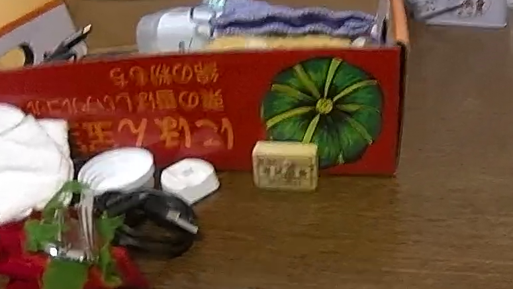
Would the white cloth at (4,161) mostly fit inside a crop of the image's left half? yes
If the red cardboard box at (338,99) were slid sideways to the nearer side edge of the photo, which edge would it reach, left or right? right
